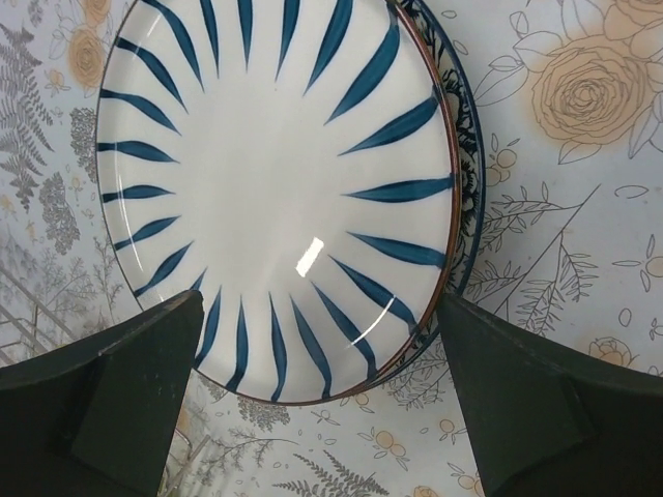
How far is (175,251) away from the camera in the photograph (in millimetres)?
236

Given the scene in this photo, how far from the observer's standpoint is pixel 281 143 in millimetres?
188

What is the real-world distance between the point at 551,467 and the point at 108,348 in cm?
9.4

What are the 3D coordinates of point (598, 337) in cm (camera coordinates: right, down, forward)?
(12.5, 3.9, 18.2)

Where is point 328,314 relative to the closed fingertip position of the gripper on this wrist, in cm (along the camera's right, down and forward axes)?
(0.4, 1.1, 4.1)

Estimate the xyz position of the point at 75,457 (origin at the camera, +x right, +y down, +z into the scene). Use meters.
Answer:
(-0.047, 0.039, 0.075)

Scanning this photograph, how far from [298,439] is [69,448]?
0.236 m

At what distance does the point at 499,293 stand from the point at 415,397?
0.263 ft

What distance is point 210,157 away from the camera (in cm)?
21.1

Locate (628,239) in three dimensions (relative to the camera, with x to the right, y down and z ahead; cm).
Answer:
(12.8, -0.5, 16.8)

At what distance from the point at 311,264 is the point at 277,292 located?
0.027 m

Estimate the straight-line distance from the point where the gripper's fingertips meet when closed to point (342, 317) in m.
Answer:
0.040

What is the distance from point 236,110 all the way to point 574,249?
0.550 feet

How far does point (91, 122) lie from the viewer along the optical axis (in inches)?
11.92

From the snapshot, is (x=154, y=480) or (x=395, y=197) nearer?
(x=154, y=480)

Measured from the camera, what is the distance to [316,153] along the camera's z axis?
179 mm

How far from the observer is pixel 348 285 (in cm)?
18.2

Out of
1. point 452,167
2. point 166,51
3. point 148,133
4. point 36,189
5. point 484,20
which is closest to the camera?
point 452,167

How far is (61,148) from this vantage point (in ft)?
1.075

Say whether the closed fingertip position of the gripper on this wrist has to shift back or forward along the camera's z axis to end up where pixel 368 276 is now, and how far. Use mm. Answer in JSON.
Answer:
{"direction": "forward", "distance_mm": 25}

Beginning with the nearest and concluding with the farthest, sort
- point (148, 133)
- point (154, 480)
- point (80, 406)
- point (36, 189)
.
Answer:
point (80, 406) < point (154, 480) < point (148, 133) < point (36, 189)

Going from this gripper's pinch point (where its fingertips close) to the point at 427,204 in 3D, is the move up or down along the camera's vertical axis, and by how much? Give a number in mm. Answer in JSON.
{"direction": "up", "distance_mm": 36}

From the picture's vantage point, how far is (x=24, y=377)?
0.071 metres

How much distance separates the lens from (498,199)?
18.7 centimetres

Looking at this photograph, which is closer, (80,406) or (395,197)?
(80,406)

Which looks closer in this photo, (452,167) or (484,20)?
(452,167)

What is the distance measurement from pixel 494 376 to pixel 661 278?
11.8 cm
